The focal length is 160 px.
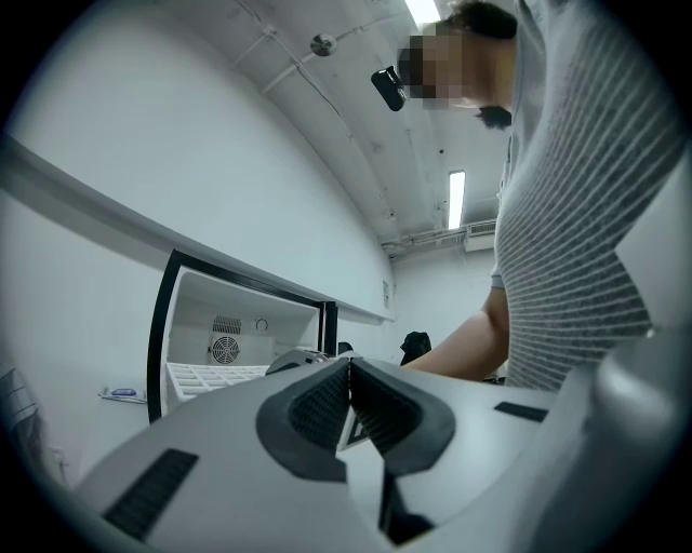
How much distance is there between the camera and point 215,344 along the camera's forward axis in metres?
0.379

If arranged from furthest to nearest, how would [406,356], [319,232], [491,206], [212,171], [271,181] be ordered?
[491,206]
[406,356]
[319,232]
[271,181]
[212,171]

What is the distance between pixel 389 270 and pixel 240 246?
140.72 inches

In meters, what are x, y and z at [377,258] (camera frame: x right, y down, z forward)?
(0.649, -0.321, 3.276)

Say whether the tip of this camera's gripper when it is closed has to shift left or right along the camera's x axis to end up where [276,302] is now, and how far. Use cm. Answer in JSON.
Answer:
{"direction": "left", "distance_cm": 19.1}

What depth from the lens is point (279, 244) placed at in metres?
1.125

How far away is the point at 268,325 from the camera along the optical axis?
1.807ft

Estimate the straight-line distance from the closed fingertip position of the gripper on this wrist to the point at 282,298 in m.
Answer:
0.331

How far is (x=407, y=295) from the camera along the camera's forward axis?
3.863 m

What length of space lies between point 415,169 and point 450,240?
216.1 centimetres

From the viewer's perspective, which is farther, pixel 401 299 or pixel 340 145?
pixel 401 299

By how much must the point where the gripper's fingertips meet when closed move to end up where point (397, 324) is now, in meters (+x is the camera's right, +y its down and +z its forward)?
(1.233, 1.169, 3.644)

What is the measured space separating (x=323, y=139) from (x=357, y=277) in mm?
1846

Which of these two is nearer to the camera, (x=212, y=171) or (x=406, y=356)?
(x=212, y=171)

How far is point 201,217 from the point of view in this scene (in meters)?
0.656

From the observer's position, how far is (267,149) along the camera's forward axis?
3.568 feet

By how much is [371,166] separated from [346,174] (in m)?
0.413

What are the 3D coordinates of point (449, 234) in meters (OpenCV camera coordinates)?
(2.298, -0.881, 3.227)

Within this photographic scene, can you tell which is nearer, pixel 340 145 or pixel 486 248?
pixel 340 145

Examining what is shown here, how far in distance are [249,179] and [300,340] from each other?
110.3 centimetres

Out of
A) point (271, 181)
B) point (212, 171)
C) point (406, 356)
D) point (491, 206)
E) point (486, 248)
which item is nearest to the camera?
point (212, 171)

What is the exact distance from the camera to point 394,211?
295.9cm

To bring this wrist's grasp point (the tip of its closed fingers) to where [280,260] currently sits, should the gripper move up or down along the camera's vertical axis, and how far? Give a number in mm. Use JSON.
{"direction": "up", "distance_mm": 150}

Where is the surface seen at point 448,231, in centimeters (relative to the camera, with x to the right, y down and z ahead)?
(226.1, -94.8, 320.7)

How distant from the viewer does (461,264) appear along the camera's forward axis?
3.402 meters

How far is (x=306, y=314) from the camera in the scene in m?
0.503

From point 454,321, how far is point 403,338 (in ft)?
3.992
